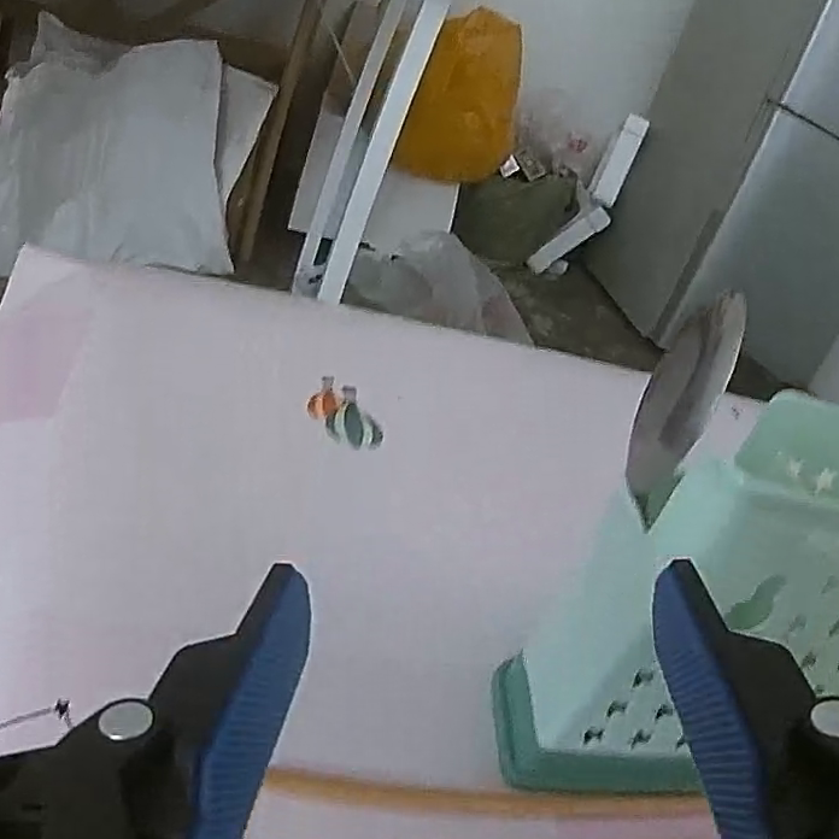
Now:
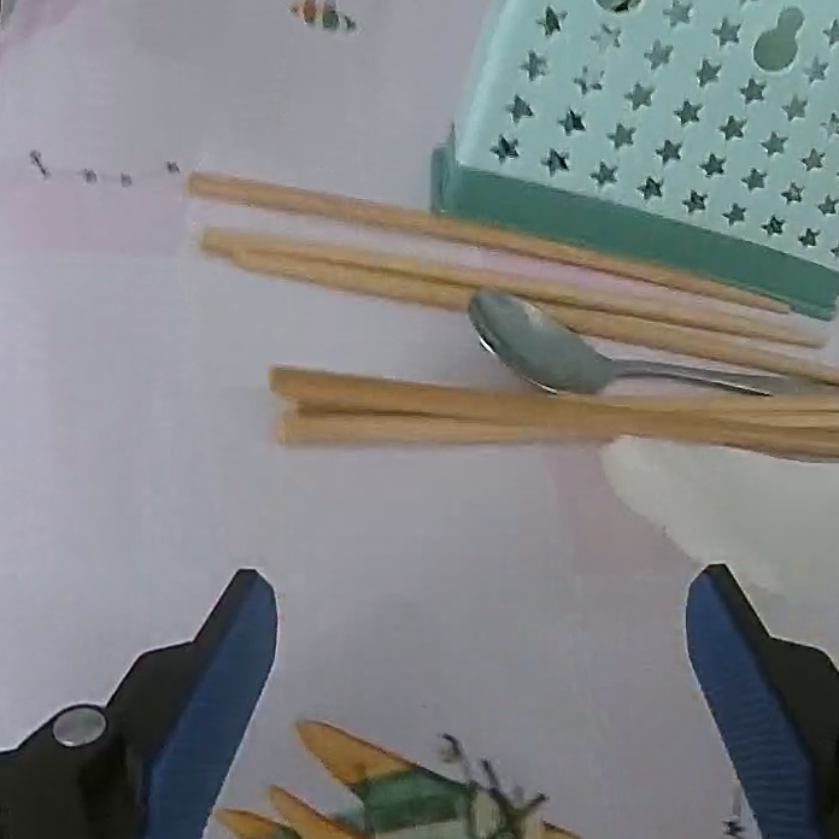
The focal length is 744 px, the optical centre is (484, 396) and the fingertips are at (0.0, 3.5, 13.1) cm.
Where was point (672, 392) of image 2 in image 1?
out of view
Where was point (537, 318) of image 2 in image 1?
out of view
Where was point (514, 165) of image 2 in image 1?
[597, 745]
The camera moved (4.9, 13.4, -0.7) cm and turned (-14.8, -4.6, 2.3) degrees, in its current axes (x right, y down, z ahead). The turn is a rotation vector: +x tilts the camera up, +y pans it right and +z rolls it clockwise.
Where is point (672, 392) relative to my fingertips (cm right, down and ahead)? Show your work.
Match in image 1: out of view, so can't triangulate
Depth by eye ~ 23.4 cm
Right of the camera = (x - centre x) * depth / focal length = (672 - 484) * 23.4 / 744 = 5.9 cm
Down from the camera = (y - centre y) * depth / focal length = (392 - 396) * 23.4 / 744 = -0.1 cm
From the fingertips = (right, down, depth) - fingertips = (5.9, -0.1, 23.4) - (0.0, 3.5, 13.1) = (5.9, -3.6, 10.3) cm
Is that point where the fingertips would close? no
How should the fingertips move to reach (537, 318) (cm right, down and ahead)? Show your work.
Match in image 1: out of view, so can't triangulate
Depth by eye ~ 21.2 cm
Right of the camera = (x - centre x) * depth / focal length = (537 - 484) * 21.2 / 744 = 1.5 cm
Down from the camera = (y - centre y) * depth / focal length = (318 - 396) * 21.2 / 744 = -2.2 cm
From the fingertips = (right, down, depth) - fingertips = (1.5, -2.2, 21.2) - (0.0, 3.5, 13.1) = (1.5, -5.7, 8.1) cm
Is that point where the fingertips would close? no
